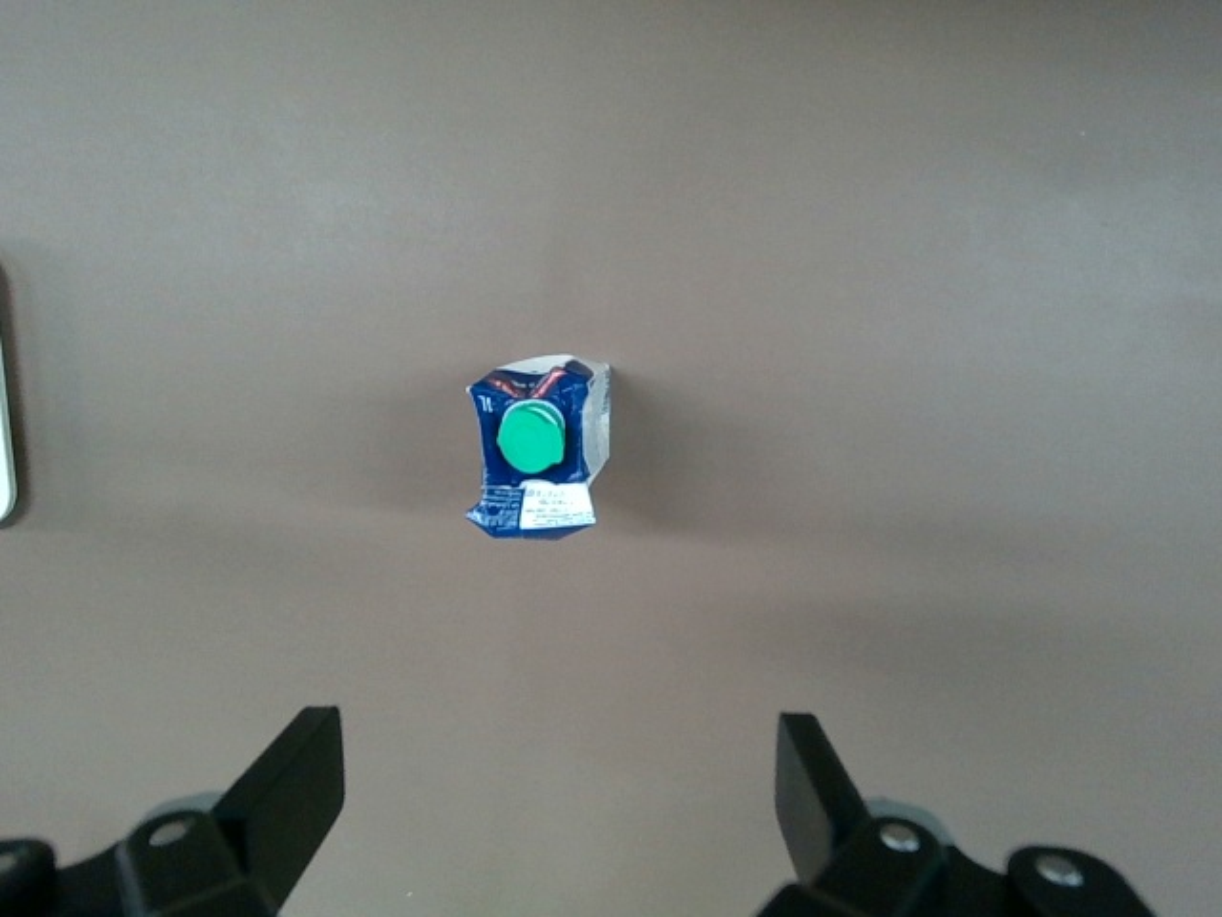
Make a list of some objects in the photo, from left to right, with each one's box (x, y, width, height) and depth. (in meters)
1. white plastic object: [0, 340, 17, 182]; 0.569 m
2. blue milk carton: [468, 355, 143, 184]; 0.344 m

